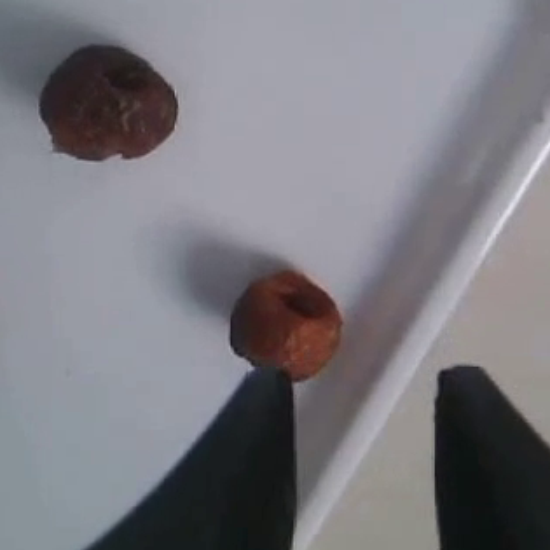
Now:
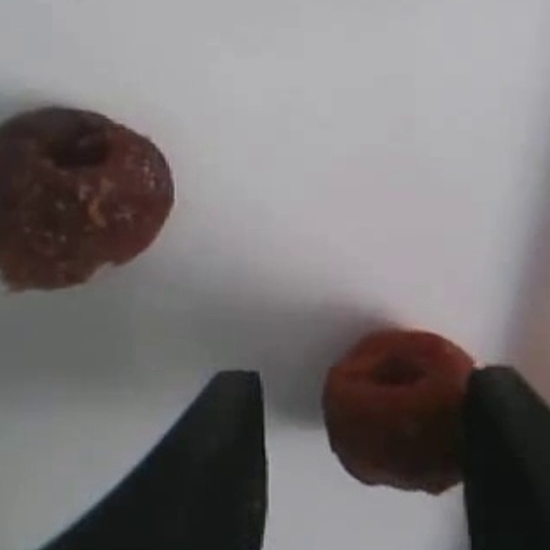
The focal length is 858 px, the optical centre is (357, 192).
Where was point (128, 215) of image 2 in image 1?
[143, 129]
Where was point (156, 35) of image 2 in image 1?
[195, 25]
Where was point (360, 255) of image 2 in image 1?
[278, 206]
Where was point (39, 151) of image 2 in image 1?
[103, 72]
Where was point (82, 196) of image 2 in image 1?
[121, 107]
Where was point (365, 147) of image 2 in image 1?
[304, 138]
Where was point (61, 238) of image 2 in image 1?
[99, 128]
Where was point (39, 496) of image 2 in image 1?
[16, 296]
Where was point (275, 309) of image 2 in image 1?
[212, 223]
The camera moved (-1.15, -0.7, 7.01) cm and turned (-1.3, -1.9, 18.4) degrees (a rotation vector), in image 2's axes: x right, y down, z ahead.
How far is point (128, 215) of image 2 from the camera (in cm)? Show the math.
Match in image 1: (143, 129)
Lens distortion: small
Without the rotation = (143, 129) rotated by (1.3, 1.9, -18.4) degrees = (160, 176)
Shift in y = 176 - 215 = -39 px
Pixels from centre = 176 - 192 = -16 px
Depth = (focal length * move down - pixels from centre * move ahead) / shift = (858 * (-0.7) - (-16) * 7.01) / (-39) = (-600.6 - (-112.16)) / (-39) = -488.44 / (-39) = 12.5 cm
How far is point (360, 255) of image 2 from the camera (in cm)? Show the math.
Match in image 1: (278, 206)
Lens distortion: small
Without the rotation = (278, 206) rotated by (1.3, 1.9, -18.4) degrees = (311, 206)
Shift in x = 311 - 360 = -49 px
Pixels from centre = 311 - 357 = -46 px
Depth = (focal length * move right - pixels from centre * move ahead) / shift = (858 * (-1.15) - (-46) * 7.01) / (-49) = (-986.7 - (-322.46)) / (-49) = -664.24 / (-49) = 13.6 cm
